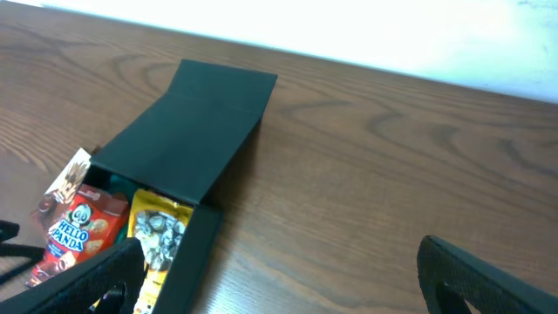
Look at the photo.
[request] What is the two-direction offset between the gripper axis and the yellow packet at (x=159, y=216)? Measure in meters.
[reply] The gripper should go 0.159 meters to the left and 0.163 meters down.
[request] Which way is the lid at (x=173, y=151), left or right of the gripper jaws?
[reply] I'd say left.
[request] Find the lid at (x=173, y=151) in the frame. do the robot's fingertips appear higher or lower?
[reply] The robot's fingertips are lower in the frame.
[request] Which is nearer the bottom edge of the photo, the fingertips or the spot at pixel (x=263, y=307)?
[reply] The spot at pixel (x=263, y=307) is nearer the bottom of the photo than the fingertips.
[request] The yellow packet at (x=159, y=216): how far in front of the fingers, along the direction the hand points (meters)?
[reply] 0.240 meters forward.
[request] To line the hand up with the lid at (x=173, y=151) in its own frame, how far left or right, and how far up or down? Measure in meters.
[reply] Aligning the claw with the lid at (x=173, y=151) in the gripper's own frame takes 0.155 meters to the left and 0.096 meters down.
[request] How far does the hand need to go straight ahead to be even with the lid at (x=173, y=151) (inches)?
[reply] 12.2 inches in the pointing direction.
